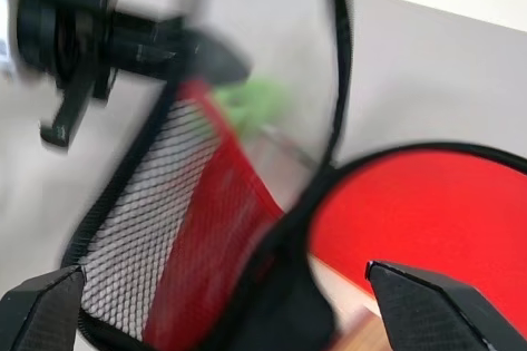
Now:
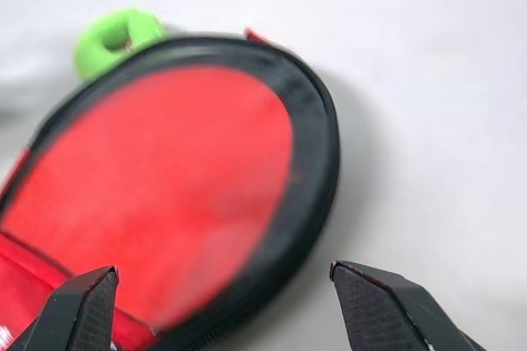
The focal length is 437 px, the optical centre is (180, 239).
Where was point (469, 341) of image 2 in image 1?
on the gripper
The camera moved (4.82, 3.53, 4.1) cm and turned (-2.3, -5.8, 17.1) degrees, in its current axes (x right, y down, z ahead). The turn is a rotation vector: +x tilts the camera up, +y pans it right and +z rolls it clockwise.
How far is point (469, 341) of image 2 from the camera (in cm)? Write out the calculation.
Same point in image 1: it moves with the camera, so can't triangulate
Estimated depth ≈ 6.8 cm
